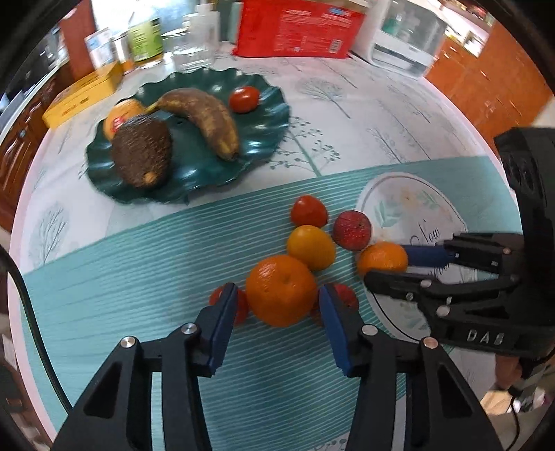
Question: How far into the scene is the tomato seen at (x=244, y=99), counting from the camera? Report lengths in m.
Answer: 0.20m

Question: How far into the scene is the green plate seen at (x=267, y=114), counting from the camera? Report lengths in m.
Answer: 0.22m

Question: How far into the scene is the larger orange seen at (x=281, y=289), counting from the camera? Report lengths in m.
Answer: 0.12m

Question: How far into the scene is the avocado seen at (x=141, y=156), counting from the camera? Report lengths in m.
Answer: 0.13m

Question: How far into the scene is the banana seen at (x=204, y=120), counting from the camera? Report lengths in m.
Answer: 0.17m

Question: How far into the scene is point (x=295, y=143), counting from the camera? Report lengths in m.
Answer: 0.22m

